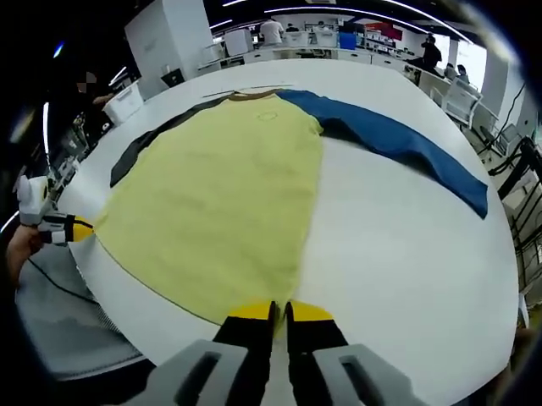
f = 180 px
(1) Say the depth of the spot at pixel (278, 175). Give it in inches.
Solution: Roughly 7.1 in.
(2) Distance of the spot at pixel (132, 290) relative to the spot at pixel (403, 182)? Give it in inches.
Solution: Roughly 12.6 in.
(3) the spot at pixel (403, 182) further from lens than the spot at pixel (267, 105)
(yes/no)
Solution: No.
